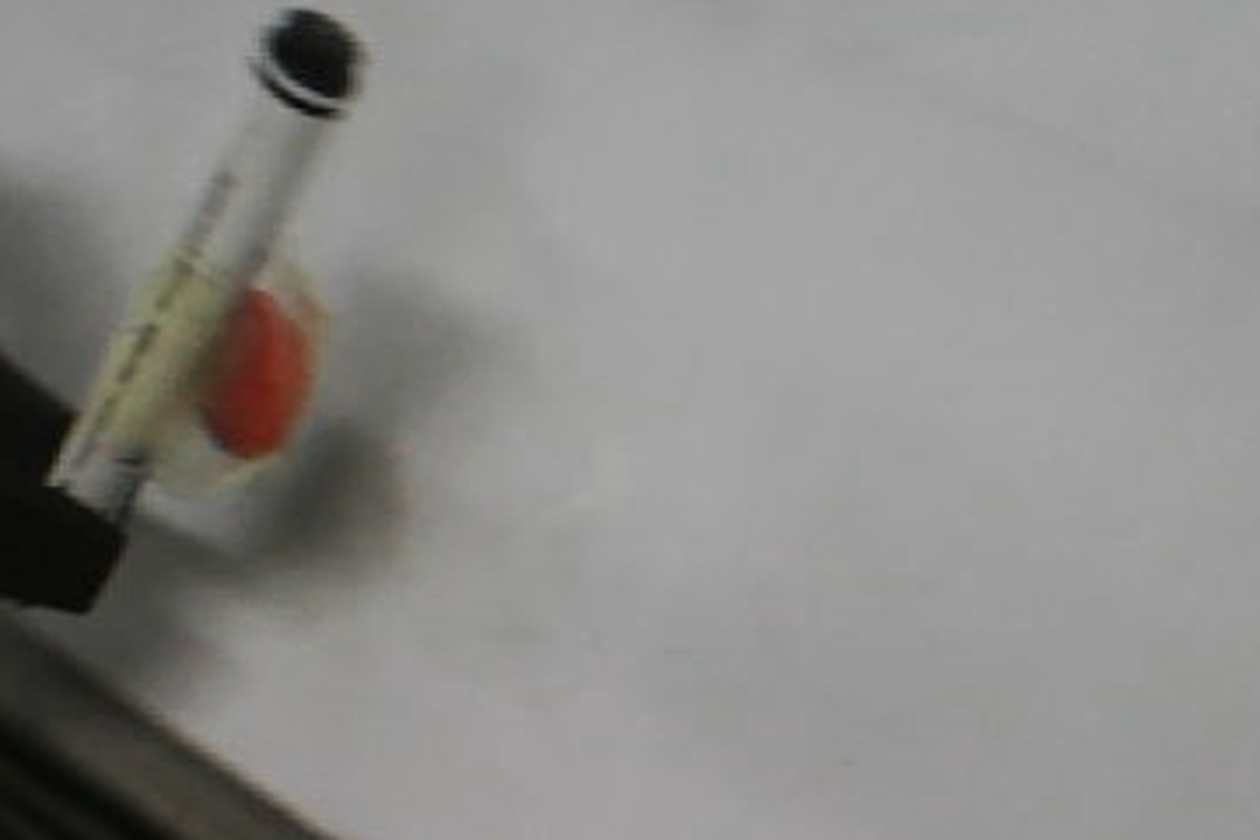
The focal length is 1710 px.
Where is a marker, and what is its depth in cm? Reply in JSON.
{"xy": [309, 61], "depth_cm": 26.0}
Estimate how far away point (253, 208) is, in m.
0.274
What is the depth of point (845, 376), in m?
0.281
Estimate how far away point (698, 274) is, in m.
0.297
